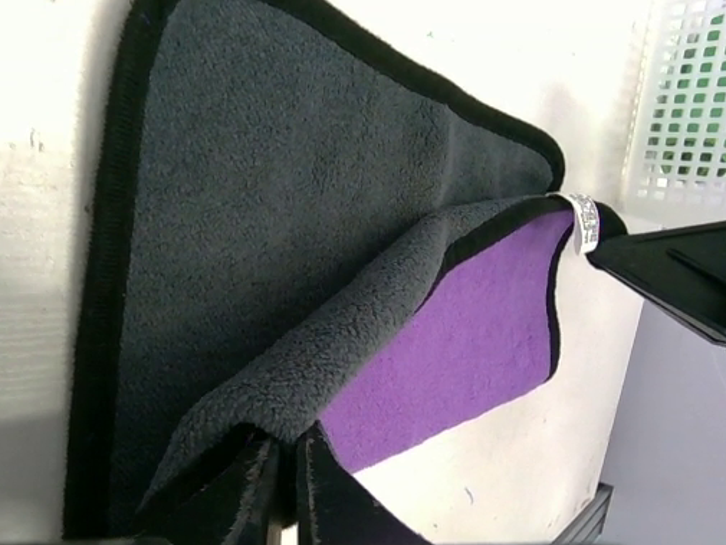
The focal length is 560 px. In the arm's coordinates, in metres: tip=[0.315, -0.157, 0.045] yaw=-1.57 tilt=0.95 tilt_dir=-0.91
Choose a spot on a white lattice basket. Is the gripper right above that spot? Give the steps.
White lattice basket: at (700, 163)
Going straight down, the gripper lands at: (211, 388)
Error right in the image ≈ 0.422 m
Error up in the image ≈ 0.064 m
Image right, in the arm's axes = (cos(yaw), sin(yaw)) = (cos(-1.57), sin(-1.57)) = (0.001, -1.000)
Image up, in the arm's axes = (-sin(yaw), cos(yaw)) = (1.000, 0.001)
Move = error right × image right + error up × image up = 0.422 × (0.001, -1.000) + 0.064 × (1.000, 0.001) = (0.064, -0.422) m
Goal = tip + move = (0.315, -0.157) + (0.064, -0.422) = (0.379, -0.579) m
Length of the move = √(0.064² + (-0.422)²) = 0.427 m
Lined up (within 0.02 m)? 0.427 ≥ 0.02, so no
